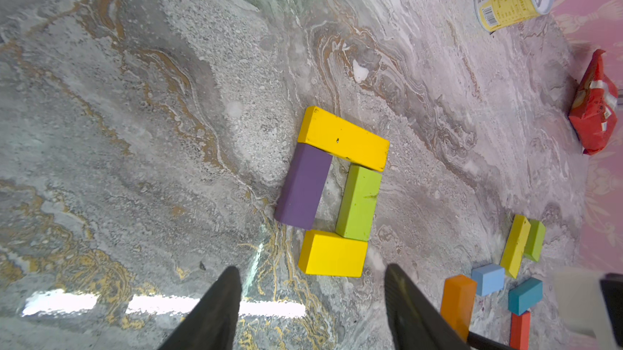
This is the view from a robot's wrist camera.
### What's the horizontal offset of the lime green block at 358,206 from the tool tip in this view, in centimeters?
4.0 centimeters to the right

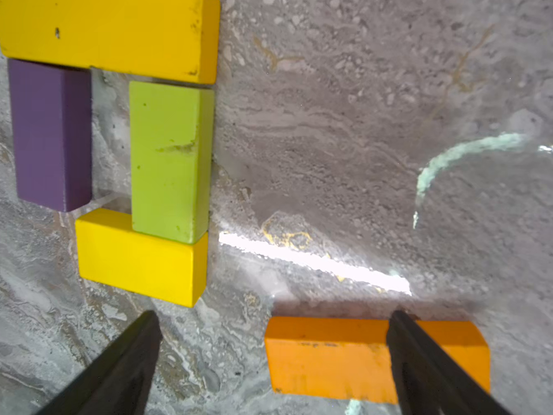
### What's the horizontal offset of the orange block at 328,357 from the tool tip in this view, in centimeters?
2.4 centimeters to the right

